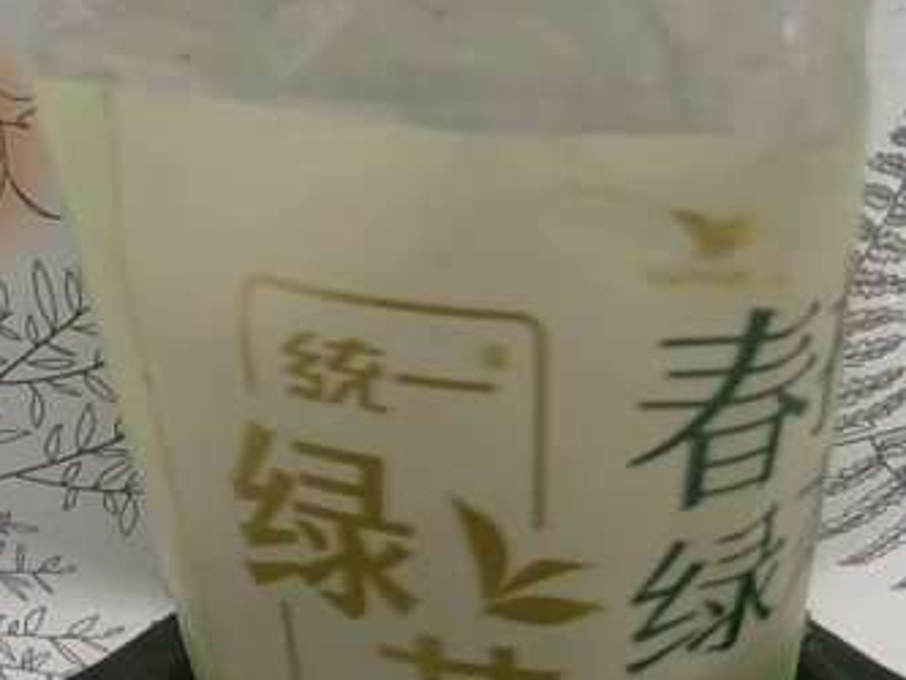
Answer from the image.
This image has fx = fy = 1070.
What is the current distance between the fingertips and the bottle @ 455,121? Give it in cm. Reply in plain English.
The separation between the fingertips and the bottle @ 455,121 measures 9.2 cm.

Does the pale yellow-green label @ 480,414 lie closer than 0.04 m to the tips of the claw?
no

